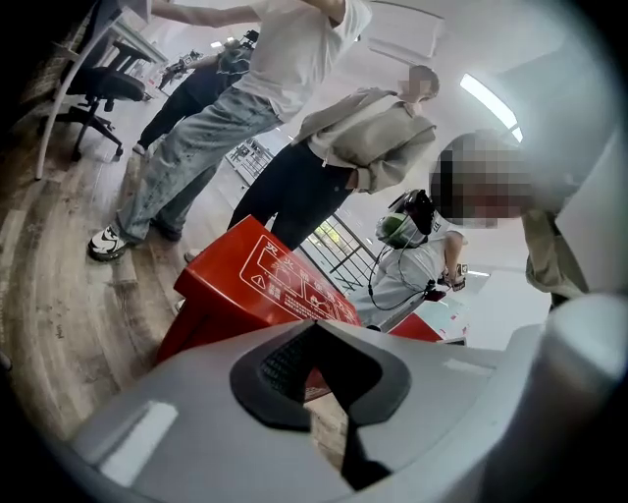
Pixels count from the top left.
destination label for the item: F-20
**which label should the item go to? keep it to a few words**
label F-20

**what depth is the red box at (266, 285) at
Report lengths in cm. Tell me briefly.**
Close to 16.3 cm.

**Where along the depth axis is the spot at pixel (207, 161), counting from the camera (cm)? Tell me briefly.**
Roughly 43.7 cm.

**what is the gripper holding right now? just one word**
nothing

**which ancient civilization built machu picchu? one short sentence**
machu picchu was built by the inca.

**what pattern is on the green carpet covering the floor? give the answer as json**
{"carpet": false, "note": "the floor isn't green carpet, it's brownish wood-look planks"}

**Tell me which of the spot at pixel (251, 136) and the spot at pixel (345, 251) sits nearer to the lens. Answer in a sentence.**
The spot at pixel (251, 136) is closer to the camera.

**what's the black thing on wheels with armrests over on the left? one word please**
chair

